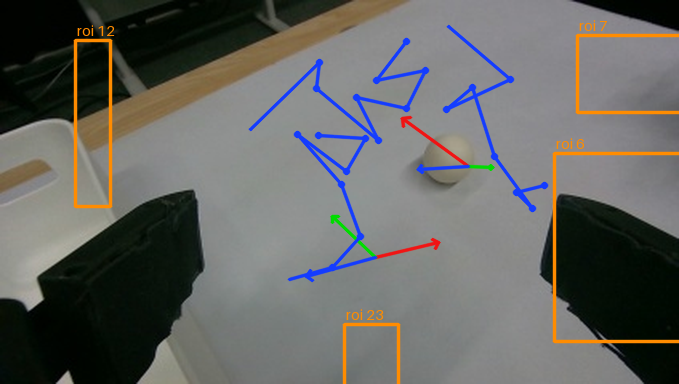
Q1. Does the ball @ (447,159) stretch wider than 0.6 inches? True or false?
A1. True.

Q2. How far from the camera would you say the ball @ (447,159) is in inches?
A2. 10.6 inches.

